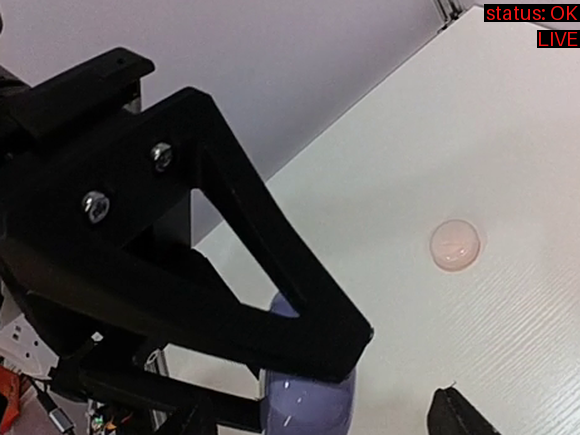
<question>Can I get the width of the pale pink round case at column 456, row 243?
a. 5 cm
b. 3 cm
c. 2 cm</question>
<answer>a</answer>
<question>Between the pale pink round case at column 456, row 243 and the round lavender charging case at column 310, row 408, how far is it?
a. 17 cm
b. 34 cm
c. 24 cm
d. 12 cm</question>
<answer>b</answer>
